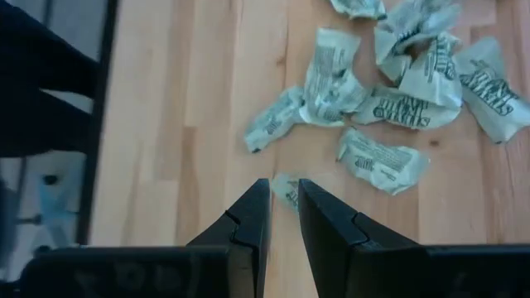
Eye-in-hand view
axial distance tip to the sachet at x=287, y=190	7.2 centimetres
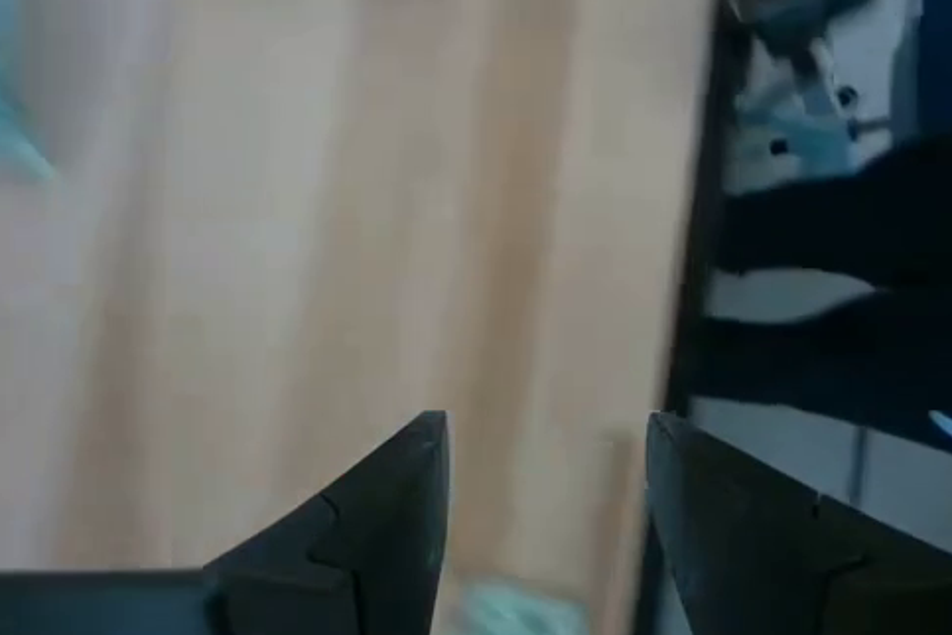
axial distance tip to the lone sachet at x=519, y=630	6.9 centimetres
